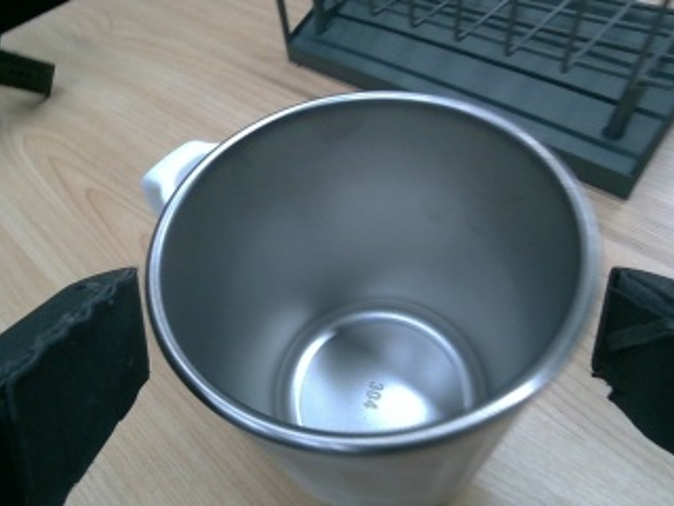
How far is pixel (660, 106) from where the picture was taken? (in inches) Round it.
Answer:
8 in
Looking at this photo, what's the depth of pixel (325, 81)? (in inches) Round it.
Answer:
12 in
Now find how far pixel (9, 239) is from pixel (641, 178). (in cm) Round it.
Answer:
33 cm
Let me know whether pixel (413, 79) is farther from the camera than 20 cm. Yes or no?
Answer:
yes
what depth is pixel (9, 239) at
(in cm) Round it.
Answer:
25 cm
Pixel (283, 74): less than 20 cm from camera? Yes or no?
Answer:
no
